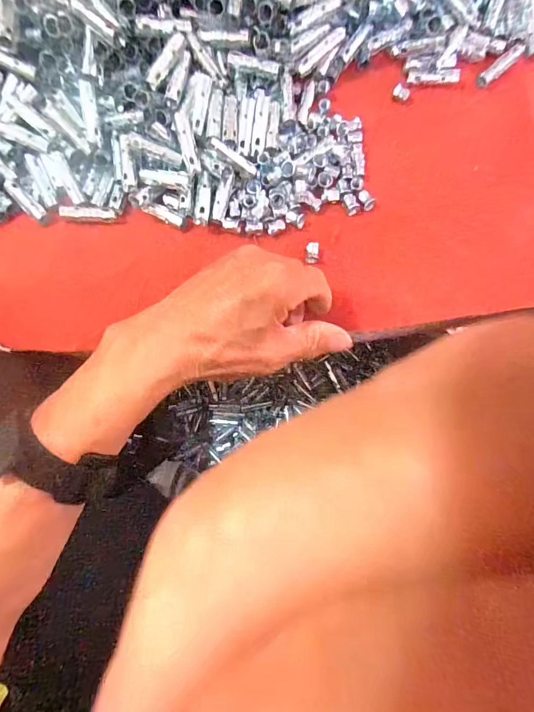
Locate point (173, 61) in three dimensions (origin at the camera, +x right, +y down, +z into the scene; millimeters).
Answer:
(-67, -212, 269)

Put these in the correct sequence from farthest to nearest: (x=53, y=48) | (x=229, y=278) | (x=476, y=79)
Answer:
(x=476, y=79) > (x=53, y=48) > (x=229, y=278)

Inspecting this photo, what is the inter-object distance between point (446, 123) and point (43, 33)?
0.307 metres

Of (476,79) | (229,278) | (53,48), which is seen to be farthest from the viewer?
(476,79)

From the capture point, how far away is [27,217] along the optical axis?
281 millimetres

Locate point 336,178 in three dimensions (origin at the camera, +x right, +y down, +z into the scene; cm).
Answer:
(5.3, -13.7, 28.8)

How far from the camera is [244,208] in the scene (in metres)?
0.284

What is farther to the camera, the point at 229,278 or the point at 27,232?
the point at 27,232

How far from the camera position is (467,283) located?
28.3 centimetres

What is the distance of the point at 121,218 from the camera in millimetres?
286

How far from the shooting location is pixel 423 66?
11.70 inches

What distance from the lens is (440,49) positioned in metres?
0.285

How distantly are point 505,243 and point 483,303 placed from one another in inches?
2.05

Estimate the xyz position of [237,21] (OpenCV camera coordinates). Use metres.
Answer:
(-0.022, -0.243, 0.272)

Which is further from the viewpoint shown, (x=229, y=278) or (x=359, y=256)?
(x=359, y=256)

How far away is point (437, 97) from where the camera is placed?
30.6 centimetres

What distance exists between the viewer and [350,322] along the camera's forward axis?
0.291 meters

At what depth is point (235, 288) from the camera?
0.216 m

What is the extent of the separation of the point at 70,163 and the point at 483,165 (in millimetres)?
321

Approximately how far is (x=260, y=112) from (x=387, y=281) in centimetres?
15.7

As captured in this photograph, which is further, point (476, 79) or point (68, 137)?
point (476, 79)

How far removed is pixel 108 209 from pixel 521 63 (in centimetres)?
35.1

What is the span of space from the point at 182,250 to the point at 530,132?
0.961ft
